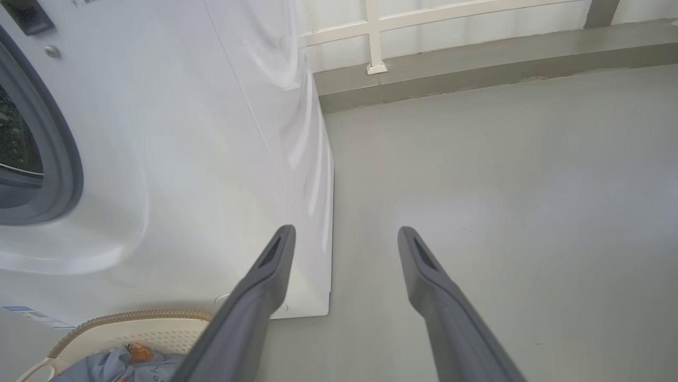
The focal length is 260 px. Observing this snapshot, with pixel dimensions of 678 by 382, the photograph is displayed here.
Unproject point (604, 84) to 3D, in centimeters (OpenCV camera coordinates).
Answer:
(81.4, -32.5, 75.3)

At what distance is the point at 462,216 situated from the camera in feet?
1.70

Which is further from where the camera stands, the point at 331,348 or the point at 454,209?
the point at 454,209

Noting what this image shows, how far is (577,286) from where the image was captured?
0.38 meters

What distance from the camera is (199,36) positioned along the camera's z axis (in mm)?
154

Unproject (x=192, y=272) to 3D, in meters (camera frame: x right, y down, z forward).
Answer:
(-0.174, 0.097, 0.306)

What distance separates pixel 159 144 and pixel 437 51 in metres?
1.04

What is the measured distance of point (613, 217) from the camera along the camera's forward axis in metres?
0.44

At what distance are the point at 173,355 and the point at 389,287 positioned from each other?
1.172 ft

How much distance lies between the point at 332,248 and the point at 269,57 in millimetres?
355

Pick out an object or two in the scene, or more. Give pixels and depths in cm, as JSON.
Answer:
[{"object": "white railing", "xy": [375, 41], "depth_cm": 81.4}]

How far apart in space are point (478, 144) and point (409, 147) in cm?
17.2

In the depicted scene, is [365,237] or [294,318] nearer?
[294,318]

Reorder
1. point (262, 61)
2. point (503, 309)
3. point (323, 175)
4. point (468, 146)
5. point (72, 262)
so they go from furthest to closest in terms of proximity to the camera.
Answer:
point (468, 146), point (323, 175), point (503, 309), point (72, 262), point (262, 61)

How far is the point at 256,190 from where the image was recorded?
0.21 meters

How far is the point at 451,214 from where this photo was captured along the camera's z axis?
52.6 cm

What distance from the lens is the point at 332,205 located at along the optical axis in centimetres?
56.7

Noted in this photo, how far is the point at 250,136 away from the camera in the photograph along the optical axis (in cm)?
20.8
